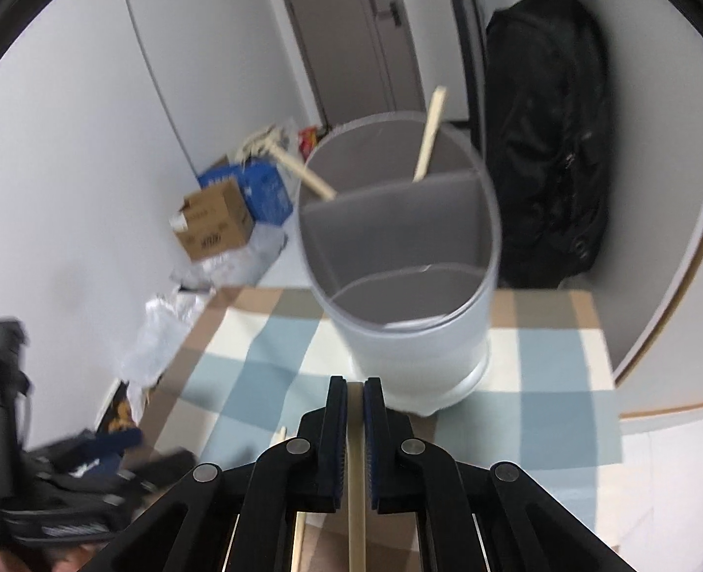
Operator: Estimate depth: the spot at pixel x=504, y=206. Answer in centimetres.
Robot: 37 cm
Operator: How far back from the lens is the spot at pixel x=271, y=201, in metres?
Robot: 1.27 m
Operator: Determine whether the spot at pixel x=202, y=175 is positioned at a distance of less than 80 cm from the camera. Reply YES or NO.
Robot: NO
